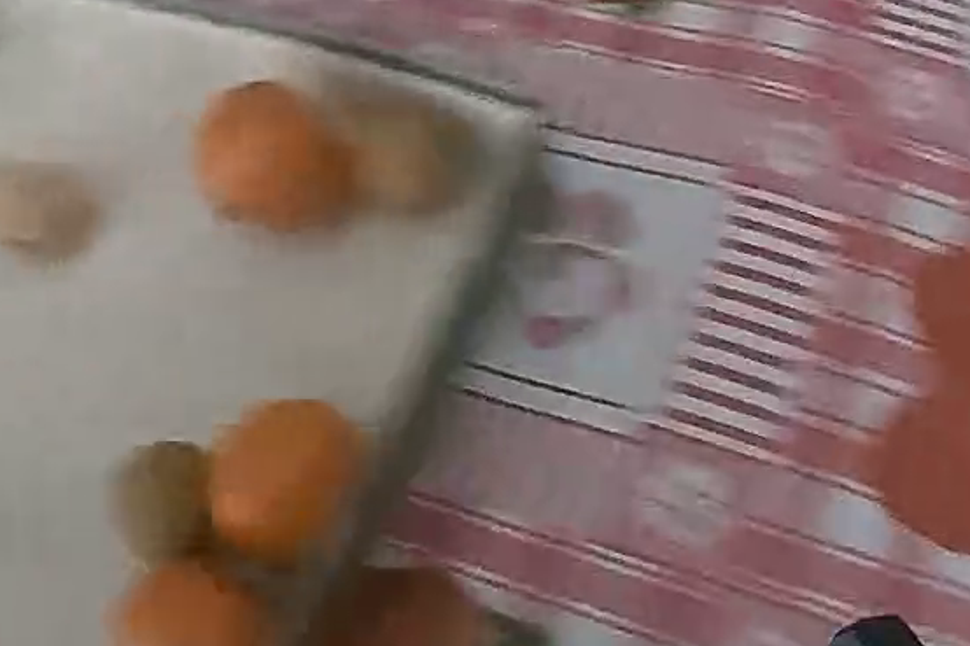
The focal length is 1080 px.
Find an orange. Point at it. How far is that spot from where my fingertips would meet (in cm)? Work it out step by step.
Where the fingertips would meet: pixel (372, 603), depth ≈ 12.9 cm
Orange: pixel (288, 457), depth ≈ 22.5 cm
Forward = object depth - fingertip depth = 22.5 - 12.9 = 9.6 cm
Right of the fingertips ≈ -1.7 cm
Down from the fingertips ≈ -0.5 cm
Straight-line distance = sqrt(forward^2 + right^2 + down^2) = sqrt(9.6^2 + (-1.7)^2 + (-0.5)^2) = 9.8 cm
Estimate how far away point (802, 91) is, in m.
0.27
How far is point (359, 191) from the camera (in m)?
0.28
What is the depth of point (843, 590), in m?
0.21
